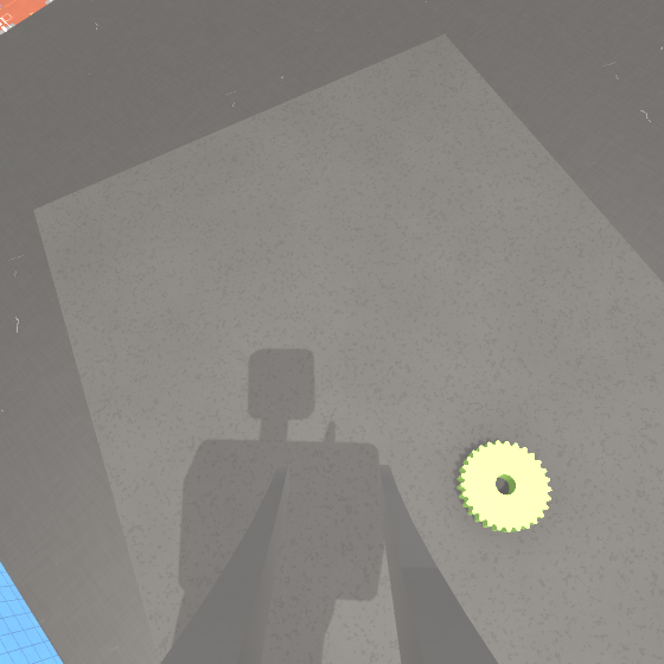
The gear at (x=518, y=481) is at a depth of 26.8 cm.
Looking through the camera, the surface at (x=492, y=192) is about 35.9 cm away.
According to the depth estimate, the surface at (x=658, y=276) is 32.4 cm from the camera.
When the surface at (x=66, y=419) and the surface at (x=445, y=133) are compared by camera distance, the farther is the surface at (x=445, y=133).
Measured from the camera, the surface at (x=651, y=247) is 33.2 cm away.
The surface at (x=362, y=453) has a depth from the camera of 29.6 cm.
